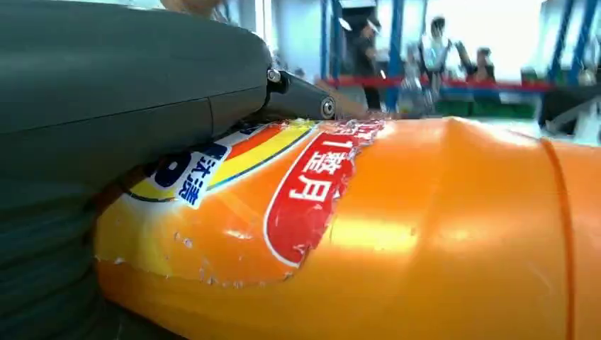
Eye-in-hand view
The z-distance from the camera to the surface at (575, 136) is 68cm.
